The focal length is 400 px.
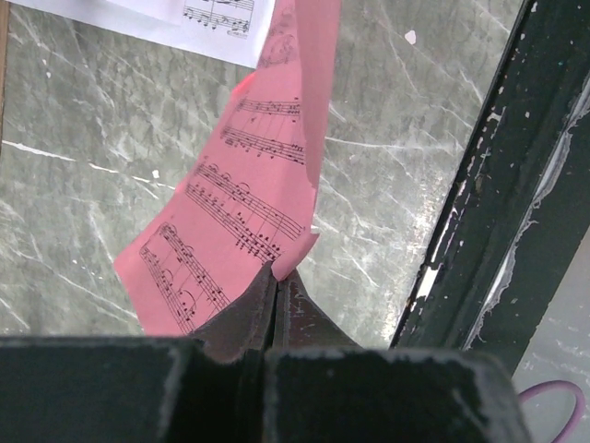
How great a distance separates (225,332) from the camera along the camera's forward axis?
0.269ft

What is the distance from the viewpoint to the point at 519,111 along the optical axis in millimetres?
319

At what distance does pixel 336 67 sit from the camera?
12.65 inches

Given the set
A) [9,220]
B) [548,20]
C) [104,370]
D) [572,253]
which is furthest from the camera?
[9,220]

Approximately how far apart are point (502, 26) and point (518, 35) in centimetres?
1.4

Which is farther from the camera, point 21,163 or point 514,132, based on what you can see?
point 21,163

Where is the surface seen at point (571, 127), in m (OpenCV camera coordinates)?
(0.222, -0.075, 0.316)

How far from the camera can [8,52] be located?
1.114ft

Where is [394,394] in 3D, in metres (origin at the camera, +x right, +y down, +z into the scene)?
(0.008, 0.014, 0.031)

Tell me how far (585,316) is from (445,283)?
132 millimetres

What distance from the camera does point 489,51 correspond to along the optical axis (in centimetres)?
30.9

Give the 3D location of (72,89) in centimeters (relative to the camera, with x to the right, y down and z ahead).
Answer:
(-19.3, -11.5, 34.4)

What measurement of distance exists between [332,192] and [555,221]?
193 mm

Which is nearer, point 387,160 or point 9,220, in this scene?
point 387,160

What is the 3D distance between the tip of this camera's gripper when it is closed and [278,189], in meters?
0.03

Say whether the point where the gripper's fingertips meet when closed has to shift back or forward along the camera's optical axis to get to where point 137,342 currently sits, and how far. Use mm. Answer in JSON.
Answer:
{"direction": "back", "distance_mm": 115}

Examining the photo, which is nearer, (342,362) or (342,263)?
(342,362)

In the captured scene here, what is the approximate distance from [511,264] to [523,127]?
11.9 centimetres

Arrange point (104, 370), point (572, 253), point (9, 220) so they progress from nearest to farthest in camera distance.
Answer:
point (104, 370) → point (572, 253) → point (9, 220)

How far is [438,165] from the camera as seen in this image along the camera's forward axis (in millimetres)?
337

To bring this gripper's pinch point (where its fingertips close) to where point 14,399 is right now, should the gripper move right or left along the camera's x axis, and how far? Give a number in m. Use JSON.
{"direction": "left", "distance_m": 0.017}

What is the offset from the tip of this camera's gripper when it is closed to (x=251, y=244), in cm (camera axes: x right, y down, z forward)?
(-1.2, -1.0, 0.3)

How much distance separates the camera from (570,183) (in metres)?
0.33

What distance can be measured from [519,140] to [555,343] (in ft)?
0.65

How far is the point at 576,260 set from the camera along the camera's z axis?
34.7 centimetres

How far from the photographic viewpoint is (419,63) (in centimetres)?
31.5

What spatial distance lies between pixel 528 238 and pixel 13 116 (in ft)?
1.54
